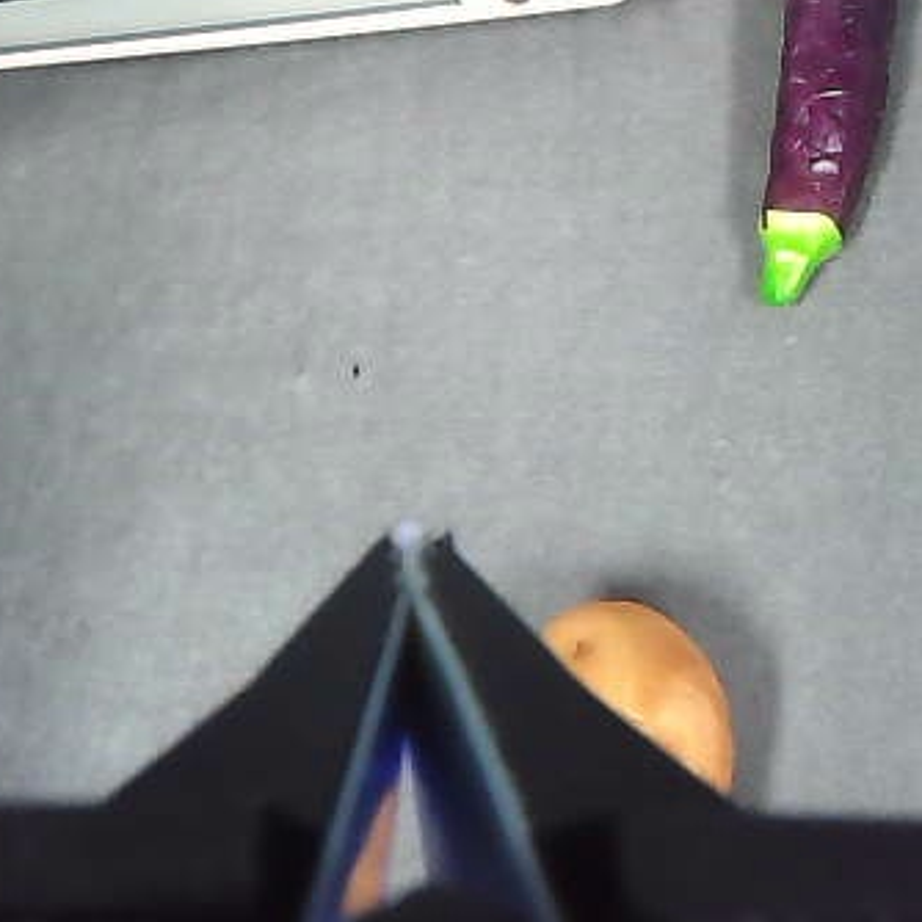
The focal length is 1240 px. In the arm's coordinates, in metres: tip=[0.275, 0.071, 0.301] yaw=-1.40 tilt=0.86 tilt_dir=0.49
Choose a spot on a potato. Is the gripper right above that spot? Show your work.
Potato: pixel (650, 685)
Going straight down, the gripper lands at: (742, 782)
Error right in the picture ≈ -0.016 m
Error up in the picture ≈ 0.022 m
Picture right, in the arm's axes = (cos(yaw), sin(yaw)) = (cos(-1.40), sin(-1.40)) = (0.170, -0.985)
Picture up, in the arm's axes = (-sin(yaw), cos(yaw)) = (0.985, 0.170)
Move = error right × picture right + error up × picture up = -0.016 × (0.170, -0.985) + 0.022 × (0.985, 0.170) = (0.019, 0.019) m
Target = tip + move = (0.275, 0.071) + (0.019, 0.019) = (0.294, 0.090) m
Length of the move = √(0.019² + 0.019²) = 0.027 m
Lined up (within 0.02 m)? 0.027 ≥ 0.02, so no
